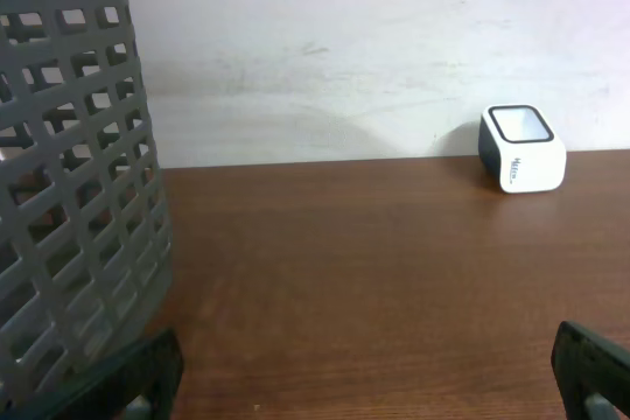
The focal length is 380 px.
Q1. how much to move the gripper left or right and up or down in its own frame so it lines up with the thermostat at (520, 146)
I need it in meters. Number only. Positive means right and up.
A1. (+0.193, -0.067)

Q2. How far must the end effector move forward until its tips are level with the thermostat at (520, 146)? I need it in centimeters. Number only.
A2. 39.9

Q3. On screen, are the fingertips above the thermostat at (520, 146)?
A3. no

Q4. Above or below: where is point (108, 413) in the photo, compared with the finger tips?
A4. below

